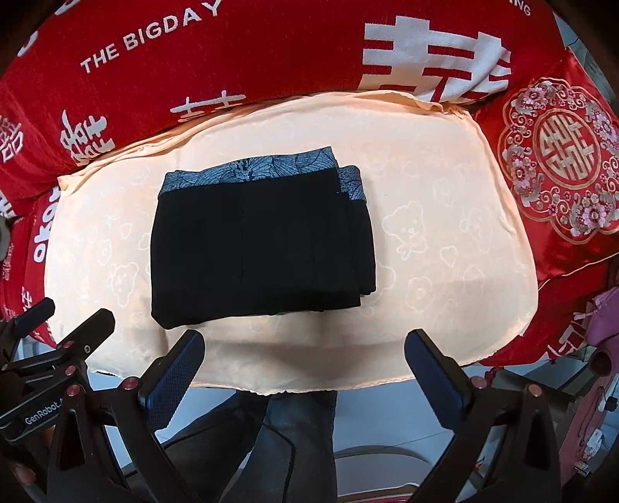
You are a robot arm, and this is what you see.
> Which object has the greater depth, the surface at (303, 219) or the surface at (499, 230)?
the surface at (499, 230)
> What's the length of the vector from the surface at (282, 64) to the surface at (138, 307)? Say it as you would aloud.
nineteen inches
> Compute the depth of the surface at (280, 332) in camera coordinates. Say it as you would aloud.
twelve inches
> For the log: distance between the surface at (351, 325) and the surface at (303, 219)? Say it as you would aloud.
six inches
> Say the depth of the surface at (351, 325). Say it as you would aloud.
twelve inches
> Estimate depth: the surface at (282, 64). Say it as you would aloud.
eleven inches
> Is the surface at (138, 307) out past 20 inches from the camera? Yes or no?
no
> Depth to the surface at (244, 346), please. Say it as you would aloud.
twelve inches
